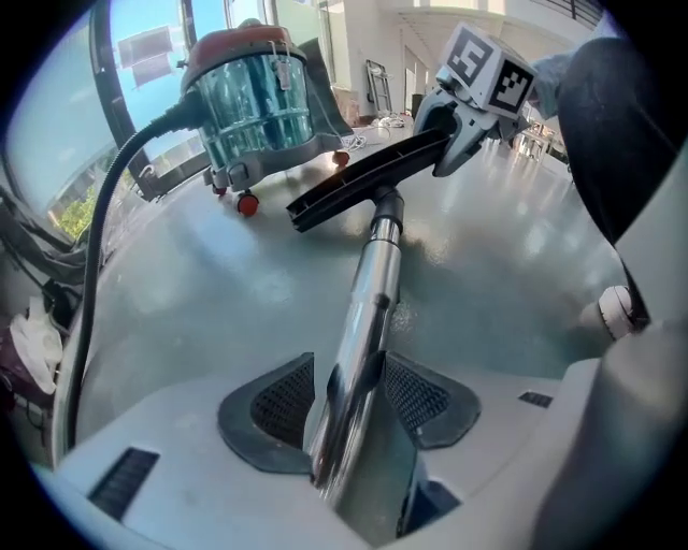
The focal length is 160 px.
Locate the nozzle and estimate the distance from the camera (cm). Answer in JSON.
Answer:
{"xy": [366, 182], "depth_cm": 18.6}

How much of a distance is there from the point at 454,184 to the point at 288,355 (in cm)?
47.5

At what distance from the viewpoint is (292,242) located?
23.2cm

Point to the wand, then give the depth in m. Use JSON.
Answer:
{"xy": [370, 290], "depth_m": 0.119}

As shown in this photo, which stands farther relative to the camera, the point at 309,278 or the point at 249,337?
the point at 309,278

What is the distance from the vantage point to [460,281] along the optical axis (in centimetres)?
16.9

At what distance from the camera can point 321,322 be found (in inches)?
6.08

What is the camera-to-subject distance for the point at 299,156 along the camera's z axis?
314 millimetres

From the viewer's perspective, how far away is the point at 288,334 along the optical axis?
0.149 meters

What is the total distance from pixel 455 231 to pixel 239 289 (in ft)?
1.046

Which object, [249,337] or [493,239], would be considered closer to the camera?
[249,337]

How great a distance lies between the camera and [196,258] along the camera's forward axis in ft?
0.776

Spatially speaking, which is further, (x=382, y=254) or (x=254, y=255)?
(x=254, y=255)

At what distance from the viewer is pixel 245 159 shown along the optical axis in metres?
0.249

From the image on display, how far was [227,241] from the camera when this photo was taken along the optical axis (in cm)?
25.6

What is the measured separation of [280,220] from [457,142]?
0.969 ft

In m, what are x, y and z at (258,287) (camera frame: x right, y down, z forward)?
(-0.110, 0.015, 0.186)

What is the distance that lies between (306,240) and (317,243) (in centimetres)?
2.0

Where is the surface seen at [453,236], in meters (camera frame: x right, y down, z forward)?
(0.156, -0.057, 0.215)
